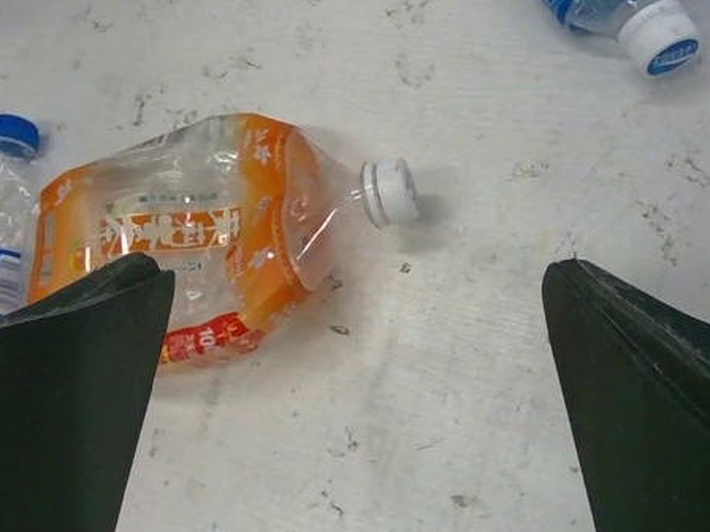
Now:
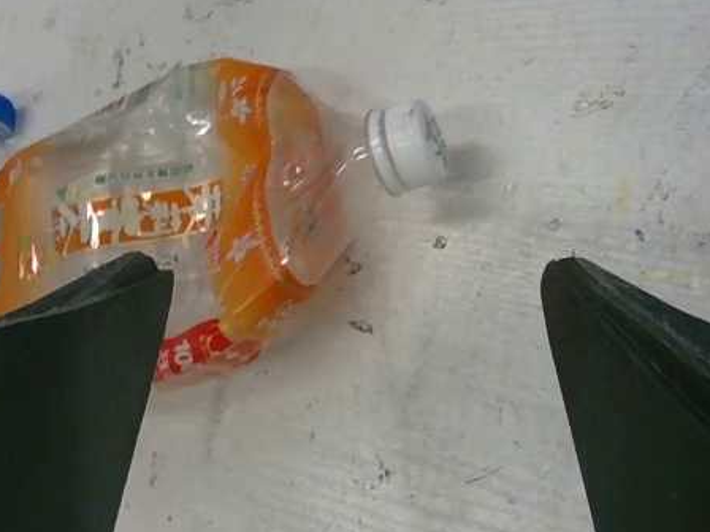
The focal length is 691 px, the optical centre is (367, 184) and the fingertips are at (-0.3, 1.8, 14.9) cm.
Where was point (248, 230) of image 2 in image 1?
[266, 245]
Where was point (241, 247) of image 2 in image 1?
[261, 258]
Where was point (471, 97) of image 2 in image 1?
[435, 159]
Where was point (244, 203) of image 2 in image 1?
[264, 225]
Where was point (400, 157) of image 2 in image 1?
[386, 200]
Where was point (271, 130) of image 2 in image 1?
[287, 172]
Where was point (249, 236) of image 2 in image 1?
[268, 249]
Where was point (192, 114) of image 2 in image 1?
[219, 154]
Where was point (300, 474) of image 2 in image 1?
[282, 444]
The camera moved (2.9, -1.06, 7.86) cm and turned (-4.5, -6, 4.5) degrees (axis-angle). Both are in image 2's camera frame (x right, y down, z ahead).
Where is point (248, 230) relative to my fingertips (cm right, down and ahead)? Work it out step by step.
Same point in image 1: (266, 245)
Lens distortion: small
Corrected for the turn = (266, 245) rotated by (4.5, 6, -4.5) degrees = (342, 195)
Parallax in x = 342 − 248 = 94 px
Pixels from centre = 342 − 367 = -25 px
Depth = (focal length × move right − pixels from centre × move ahead) ÷ parallax = (691 × 2.9 − (-25) × 7.86) ÷ 94 = (2003.9 − (-196.5)) ÷ 94 = 2200.4 ÷ 94 = 23.4 cm
Right of the camera = (x − centre x) × depth ÷ focal length = (248 − 367) × 23.4 ÷ 691 = -4.0 cm
Down from the camera = (y − centre y) × depth ÷ focal length = (230 − 184) × 23.4 ÷ 691 = 1.6 cm
From the fingertips = (right, down, depth) − fingertips = (-4.0, 1.6, 23.4) − (-0.3, 1.8, 14.9) = (-3.7, -0.2, 8.5) cm
Between the fingers? no
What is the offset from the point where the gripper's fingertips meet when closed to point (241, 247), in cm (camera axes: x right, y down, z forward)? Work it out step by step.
Same point in image 1: (261, 258)
Lens distortion: small
Corrected for the turn = (261, 258) rotated by (4.5, 6, -4.5) degrees = (338, 208)
Parallax in x = 338 − 241 = 97 px
Pixels from centre = 338 − 367 = -29 px
Depth = (focal length × move right − pixels from centre × move ahead) ÷ parallax = (691 × 2.9 − (-29) × 7.86) ÷ 97 = (2003.9 − (-227.94)) ÷ 97 = 2231.84 ÷ 97 = 23.0 cm
Right of the camera = (x − centre x) × depth ÷ focal length = (241 − 367) × 23.0 ÷ 691 = -4.2 cm
Down from the camera = (y − centre y) × depth ÷ focal length = (247 − 184) × 23.0 ÷ 691 = 2.1 cm
From the fingertips = (right, down, depth) − fingertips = (-4.2, 2.1, 23.0) − (-0.3, 1.8, 14.9) = (-3.9, 0.3, 8.1) cm
Between the fingers? no
